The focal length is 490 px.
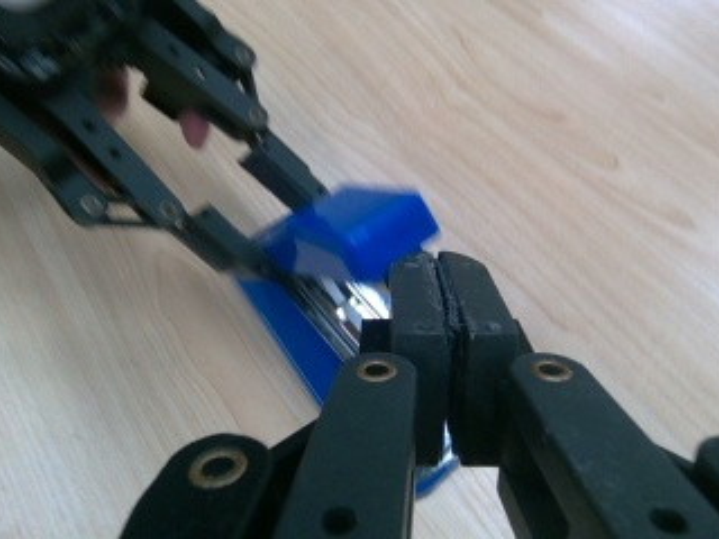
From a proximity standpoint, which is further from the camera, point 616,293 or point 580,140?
point 580,140

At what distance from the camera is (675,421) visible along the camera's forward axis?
0.19m

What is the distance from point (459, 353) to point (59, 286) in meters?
0.22

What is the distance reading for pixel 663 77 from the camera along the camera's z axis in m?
0.29

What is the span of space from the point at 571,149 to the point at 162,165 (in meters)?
0.22

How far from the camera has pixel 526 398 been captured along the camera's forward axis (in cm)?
6.4

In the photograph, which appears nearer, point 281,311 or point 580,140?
point 281,311

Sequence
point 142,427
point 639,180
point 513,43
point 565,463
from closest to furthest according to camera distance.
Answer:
point 565,463, point 142,427, point 639,180, point 513,43

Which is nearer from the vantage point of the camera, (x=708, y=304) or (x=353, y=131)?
(x=708, y=304)

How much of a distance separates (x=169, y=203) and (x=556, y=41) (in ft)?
0.86

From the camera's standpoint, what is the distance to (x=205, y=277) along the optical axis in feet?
0.77

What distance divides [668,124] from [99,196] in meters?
0.29

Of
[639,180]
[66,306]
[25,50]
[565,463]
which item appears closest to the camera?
[565,463]

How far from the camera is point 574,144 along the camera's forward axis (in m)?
0.26

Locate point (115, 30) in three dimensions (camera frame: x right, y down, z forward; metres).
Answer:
(-0.079, -0.078, 0.163)

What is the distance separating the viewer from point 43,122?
158mm

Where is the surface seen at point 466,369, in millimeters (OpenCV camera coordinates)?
(17, 16, 76)

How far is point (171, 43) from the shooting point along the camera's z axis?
17.2 cm

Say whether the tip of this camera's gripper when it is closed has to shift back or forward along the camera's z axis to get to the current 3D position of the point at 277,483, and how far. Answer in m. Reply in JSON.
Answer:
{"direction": "back", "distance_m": 0.054}

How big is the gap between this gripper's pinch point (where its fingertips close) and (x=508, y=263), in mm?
132

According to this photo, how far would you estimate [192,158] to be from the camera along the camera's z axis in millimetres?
269

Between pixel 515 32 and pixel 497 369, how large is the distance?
29.9 cm

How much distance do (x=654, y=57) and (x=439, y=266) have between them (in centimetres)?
29.3

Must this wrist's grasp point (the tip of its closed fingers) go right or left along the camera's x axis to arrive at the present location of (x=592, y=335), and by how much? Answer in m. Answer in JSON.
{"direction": "right", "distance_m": 0.088}

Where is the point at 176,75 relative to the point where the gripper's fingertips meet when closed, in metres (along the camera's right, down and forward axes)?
(-0.081, -0.075, 0.065)

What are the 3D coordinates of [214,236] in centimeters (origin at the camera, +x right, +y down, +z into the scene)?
(-5.0, -1.1, 17.4)

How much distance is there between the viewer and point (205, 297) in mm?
230
